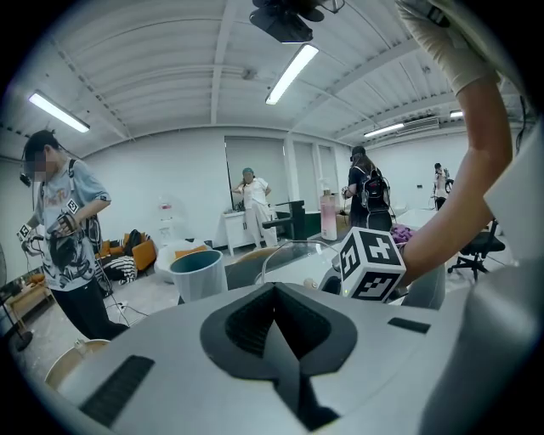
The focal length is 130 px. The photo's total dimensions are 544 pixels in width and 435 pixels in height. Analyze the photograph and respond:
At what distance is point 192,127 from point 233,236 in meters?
2.499

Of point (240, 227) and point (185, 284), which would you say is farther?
point (240, 227)

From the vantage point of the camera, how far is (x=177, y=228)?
2.245 meters

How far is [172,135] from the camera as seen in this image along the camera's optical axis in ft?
6.925

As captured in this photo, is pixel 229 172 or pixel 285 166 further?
pixel 285 166

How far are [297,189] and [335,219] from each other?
303.9 centimetres

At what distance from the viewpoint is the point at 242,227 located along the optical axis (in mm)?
2446

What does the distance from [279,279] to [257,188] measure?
80.13 inches

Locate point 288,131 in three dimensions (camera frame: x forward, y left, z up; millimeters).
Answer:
(3095, -454, 2360)

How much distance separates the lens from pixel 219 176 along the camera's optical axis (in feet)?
8.735

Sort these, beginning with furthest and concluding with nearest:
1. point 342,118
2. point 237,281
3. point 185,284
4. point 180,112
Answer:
point 342,118
point 180,112
point 237,281
point 185,284

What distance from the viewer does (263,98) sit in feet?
6.401

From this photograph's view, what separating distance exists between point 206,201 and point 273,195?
1.614m

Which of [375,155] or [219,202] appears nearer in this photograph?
[219,202]

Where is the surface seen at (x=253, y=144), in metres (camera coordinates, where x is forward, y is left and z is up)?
(2.967, 0.458, 1.842)

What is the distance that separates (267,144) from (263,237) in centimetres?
238.1

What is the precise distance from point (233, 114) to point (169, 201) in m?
2.278

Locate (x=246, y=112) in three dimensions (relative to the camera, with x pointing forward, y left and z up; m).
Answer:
(2.301, 0.560, 2.289)

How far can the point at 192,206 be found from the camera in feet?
8.081

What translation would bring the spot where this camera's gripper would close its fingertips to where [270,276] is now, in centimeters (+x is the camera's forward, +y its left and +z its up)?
(23.9, 1.1, -11.6)

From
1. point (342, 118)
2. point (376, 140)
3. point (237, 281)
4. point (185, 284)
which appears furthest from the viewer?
point (376, 140)

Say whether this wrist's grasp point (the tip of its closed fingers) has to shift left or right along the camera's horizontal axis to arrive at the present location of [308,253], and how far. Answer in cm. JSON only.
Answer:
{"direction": "right", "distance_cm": 11.7}

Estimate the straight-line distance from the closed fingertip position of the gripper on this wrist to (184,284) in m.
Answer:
0.130

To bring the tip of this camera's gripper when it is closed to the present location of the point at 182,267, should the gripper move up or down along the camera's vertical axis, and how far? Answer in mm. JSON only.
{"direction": "down", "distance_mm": 27}

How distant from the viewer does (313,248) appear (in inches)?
17.53

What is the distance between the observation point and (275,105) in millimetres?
2196

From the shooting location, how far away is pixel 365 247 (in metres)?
0.129
